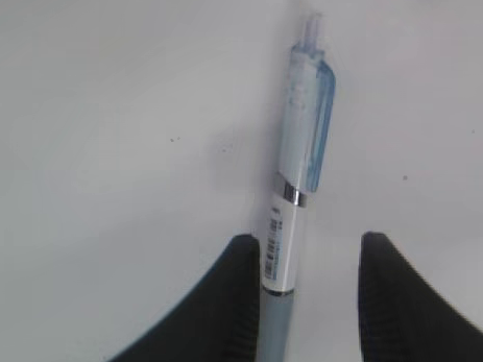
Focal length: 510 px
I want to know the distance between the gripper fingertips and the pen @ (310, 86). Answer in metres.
0.064
